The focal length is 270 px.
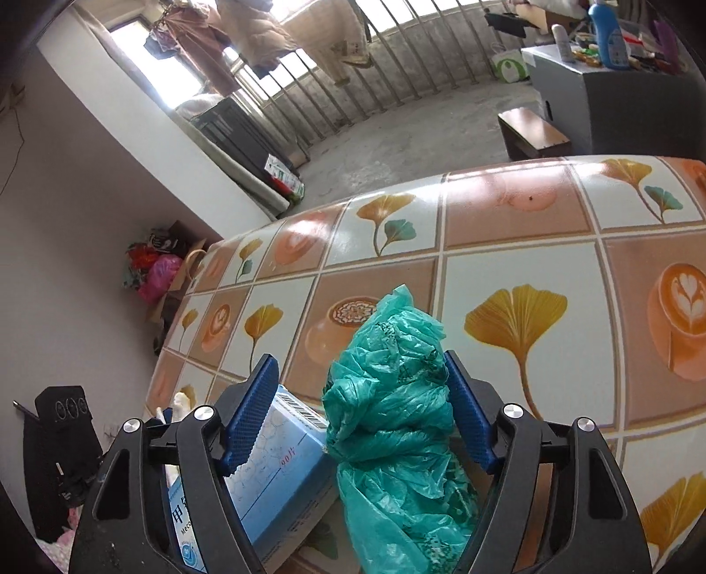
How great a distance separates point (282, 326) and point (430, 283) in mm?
131

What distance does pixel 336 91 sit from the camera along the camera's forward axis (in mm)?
1660

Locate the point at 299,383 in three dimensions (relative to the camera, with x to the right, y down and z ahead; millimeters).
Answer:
(-45, 66, 183)

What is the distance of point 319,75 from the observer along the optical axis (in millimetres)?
1554

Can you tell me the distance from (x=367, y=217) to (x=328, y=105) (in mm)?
2108

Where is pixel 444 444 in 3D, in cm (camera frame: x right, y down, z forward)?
(3.4, 6.4, 9.6)

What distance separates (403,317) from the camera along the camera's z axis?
4.71 inches

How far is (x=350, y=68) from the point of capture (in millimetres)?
1462

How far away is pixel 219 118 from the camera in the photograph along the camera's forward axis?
3.848 feet

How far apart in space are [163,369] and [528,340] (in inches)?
18.57

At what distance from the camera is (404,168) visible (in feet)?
3.808

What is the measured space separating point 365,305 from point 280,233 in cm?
19.3

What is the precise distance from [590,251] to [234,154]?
5.180 ft

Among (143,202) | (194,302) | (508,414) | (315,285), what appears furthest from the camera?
(143,202)

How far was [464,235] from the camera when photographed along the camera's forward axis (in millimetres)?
173

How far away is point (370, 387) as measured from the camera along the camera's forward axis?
0.313 ft

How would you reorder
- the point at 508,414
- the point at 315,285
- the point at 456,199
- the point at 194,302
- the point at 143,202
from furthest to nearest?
1. the point at 143,202
2. the point at 194,302
3. the point at 315,285
4. the point at 456,199
5. the point at 508,414

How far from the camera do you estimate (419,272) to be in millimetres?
178

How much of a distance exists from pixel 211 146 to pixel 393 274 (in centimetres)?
133.5

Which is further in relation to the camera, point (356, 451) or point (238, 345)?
point (238, 345)

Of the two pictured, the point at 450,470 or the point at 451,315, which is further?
the point at 451,315

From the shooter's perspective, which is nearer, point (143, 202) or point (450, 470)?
point (450, 470)

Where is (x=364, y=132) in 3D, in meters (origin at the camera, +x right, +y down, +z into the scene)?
(0.017, -1.123, 1.687)
